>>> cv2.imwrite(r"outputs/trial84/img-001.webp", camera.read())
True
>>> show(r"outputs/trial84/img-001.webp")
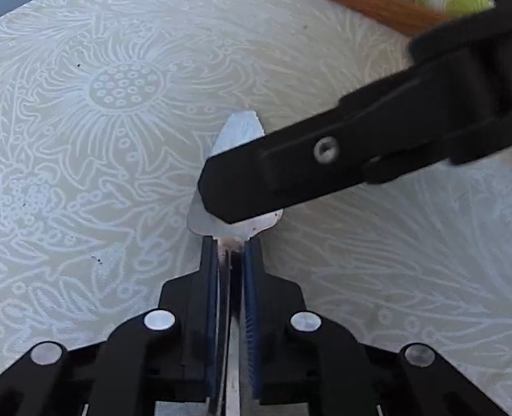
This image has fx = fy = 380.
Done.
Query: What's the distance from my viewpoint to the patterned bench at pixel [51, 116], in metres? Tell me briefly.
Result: 0.182 meters.
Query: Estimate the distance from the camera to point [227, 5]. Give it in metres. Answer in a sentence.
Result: I'd say 0.259 meters.
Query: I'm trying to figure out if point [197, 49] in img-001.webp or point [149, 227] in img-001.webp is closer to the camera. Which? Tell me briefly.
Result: Point [149, 227] in img-001.webp, it seems.
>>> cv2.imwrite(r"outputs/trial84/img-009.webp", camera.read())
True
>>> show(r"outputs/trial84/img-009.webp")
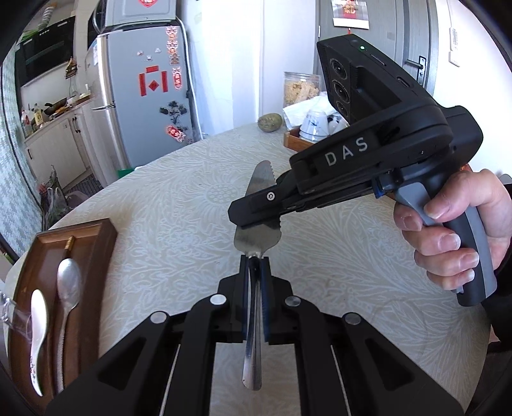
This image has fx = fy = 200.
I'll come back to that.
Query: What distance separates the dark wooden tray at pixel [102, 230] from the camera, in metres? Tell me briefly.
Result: Roughly 0.178 meters.
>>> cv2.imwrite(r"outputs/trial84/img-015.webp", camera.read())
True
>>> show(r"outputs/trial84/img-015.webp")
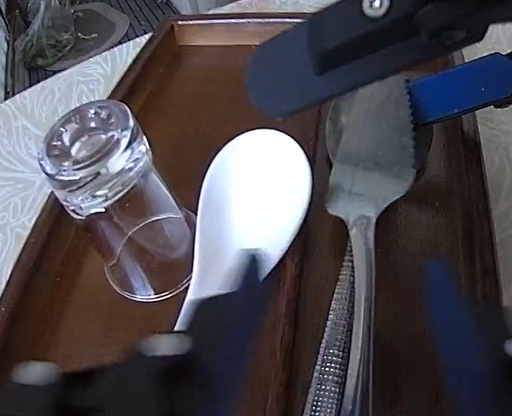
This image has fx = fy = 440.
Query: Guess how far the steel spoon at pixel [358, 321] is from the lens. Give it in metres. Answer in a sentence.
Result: Its depth is about 0.136 meters.
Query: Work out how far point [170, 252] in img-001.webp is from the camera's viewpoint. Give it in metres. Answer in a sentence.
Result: I'd say 0.143 meters.
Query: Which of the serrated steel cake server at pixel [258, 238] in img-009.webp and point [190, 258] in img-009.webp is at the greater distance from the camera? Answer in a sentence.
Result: The more distant is point [190, 258] in img-009.webp.
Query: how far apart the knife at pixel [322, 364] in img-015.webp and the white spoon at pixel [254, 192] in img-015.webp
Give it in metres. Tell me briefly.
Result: Straight line: 0.066 meters.
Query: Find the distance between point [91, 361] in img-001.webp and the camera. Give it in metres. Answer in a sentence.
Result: Point [91, 361] in img-001.webp sits about 0.072 meters away.
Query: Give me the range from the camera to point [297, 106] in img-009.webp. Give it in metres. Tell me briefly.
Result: Estimated at 0.388 meters.
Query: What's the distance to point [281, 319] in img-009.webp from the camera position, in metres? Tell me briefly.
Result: About 0.072 meters from the camera.
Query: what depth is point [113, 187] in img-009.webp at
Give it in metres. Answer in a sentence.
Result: I'd estimate 0.289 meters.
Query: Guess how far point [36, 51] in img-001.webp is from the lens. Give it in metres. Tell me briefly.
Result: Around 0.219 meters.
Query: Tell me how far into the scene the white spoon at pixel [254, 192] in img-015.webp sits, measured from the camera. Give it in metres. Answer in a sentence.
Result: It's roughly 0.162 meters from the lens.
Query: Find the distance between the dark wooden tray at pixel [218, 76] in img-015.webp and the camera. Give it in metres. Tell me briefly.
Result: Maybe 0.238 meters.
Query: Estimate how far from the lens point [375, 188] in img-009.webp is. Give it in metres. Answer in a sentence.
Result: Its depth is about 0.090 meters.
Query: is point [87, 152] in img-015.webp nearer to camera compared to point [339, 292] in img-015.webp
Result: Yep.
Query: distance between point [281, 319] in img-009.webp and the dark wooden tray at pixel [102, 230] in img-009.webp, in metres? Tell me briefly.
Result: Close to 0.217 meters.
